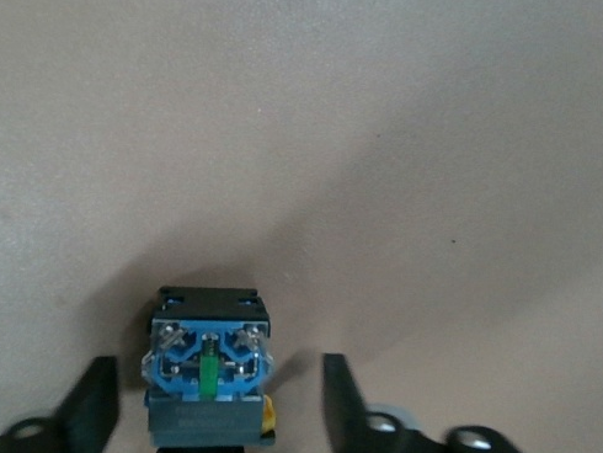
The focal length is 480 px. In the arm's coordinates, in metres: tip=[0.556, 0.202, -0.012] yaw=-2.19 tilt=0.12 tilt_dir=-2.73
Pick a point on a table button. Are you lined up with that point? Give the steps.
Table button: pixel (208, 368)
Where the gripper would land: (221, 375)
Error right in the image ≈ -0.004 m
Error up in the image ≈ 0.019 m
Image right, in the arm's axes = (cos(yaw), sin(yaw)) = (cos(-2.19), sin(-2.19)) = (-0.580, -0.814)
Image up, in the arm's axes = (-sin(yaw), cos(yaw)) = (0.814, -0.580)
Move = error right × image right + error up × image up = -0.004 × (-0.580, -0.814) + 0.019 × (0.814, -0.580) = (0.018, -0.008) m
New position = tip + move = (0.556, 0.202) + (0.018, -0.008) = (0.574, 0.194) m
Length of the move = √(0.018² + (-0.008)²) = 0.01970 m
Lined up (within 0.02 m)? 0.01970 < 0.02, so yes
